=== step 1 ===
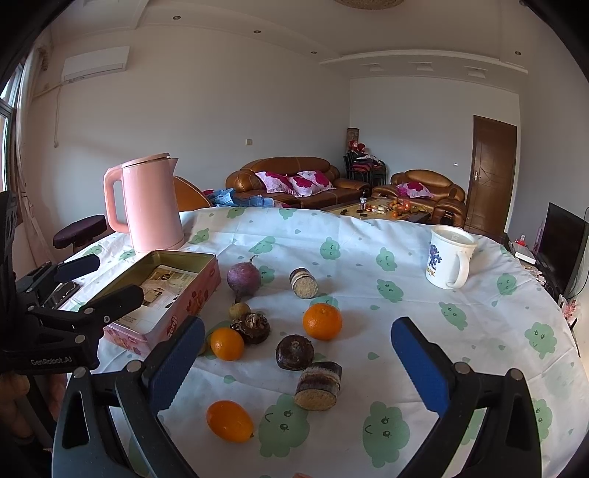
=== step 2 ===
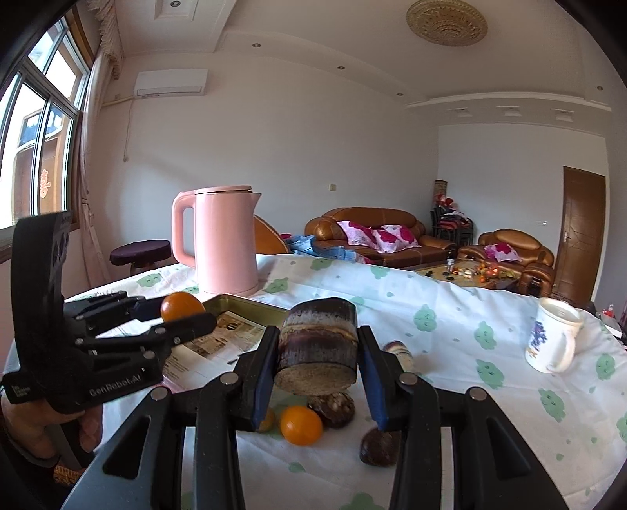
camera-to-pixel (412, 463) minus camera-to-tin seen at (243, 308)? -0.35 m.
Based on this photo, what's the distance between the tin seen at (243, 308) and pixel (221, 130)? 2.51 m.
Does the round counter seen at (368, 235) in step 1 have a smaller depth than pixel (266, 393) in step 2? No.
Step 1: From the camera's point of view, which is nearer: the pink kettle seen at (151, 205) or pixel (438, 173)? The pink kettle seen at (151, 205).
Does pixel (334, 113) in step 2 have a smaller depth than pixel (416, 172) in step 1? Yes.
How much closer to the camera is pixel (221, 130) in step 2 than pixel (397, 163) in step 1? 1.70 m.
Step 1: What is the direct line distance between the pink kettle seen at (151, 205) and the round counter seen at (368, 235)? 0.48 m.
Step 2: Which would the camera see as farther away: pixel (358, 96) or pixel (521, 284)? Pixel (358, 96).
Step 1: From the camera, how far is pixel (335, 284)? 0.37 m.
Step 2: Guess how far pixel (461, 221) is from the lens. 3.55 m.
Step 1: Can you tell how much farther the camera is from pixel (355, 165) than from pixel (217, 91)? 1.70 m.
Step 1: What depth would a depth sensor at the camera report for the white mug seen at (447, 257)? 0.33 m.
